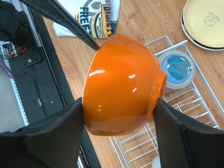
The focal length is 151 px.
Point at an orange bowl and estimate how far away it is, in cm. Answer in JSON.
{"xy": [122, 80], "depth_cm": 12.1}
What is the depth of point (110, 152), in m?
0.440
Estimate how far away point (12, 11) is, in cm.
39.1
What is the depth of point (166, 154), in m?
0.098
